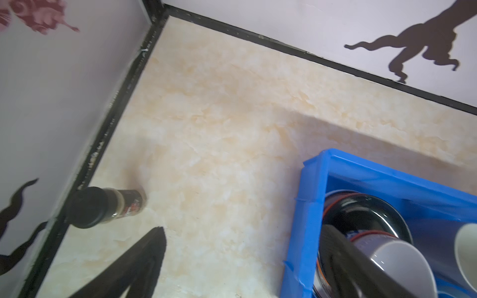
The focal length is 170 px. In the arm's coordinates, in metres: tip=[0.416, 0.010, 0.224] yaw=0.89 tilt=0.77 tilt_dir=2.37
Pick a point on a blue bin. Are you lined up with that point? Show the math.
Blue bin: pixel (421, 199)
Where the gripper would land, going straight down: (227, 212)
Gap right in the picture ~ 0.347 m
Gap up in the picture ~ 0.018 m
Picture right, in the arm's axes = (cos(yaw), sin(yaw)) = (cos(0.89), sin(0.89)) = (0.629, 0.777)
Picture up, in the arm's axes = (-sin(yaw), cos(yaw)) = (-0.777, 0.629)
Move = gap right * picture right + gap up * picture up = 0.347 * (0.629, 0.777) + 0.018 * (-0.777, 0.629) = (0.204, 0.281) m
Goal = tip + move = (0.416, 0.010) + (0.204, 0.281) = (0.620, 0.291) m
Distance to move = sqrt(0.204**2 + 0.281**2) = 0.347 m
Lined up (within 0.02 m)? 0.347 >= 0.02, so no
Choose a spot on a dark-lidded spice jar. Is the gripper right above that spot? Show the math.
Dark-lidded spice jar: pixel (97, 205)
Where the gripper would land, going straight down: (227, 212)
Gap right in the picture ~ -0.150 m
Gap up in the picture ~ 0.015 m
Picture right, in the arm's axes = (cos(yaw), sin(yaw)) = (cos(0.89), sin(0.89)) = (0.629, 0.777)
Picture up, in the arm's axes = (-sin(yaw), cos(yaw)) = (-0.777, 0.629)
Move = gap right * picture right + gap up * picture up = -0.150 * (0.629, 0.777) + 0.015 * (-0.777, 0.629) = (-0.106, -0.107) m
Goal = tip + move = (0.416, 0.010) + (-0.106, -0.107) = (0.310, -0.097) m
Distance to move = sqrt((-0.106)**2 + (-0.107)**2) = 0.151 m
Lined up (within 0.02 m)? 0.151 >= 0.02, so no
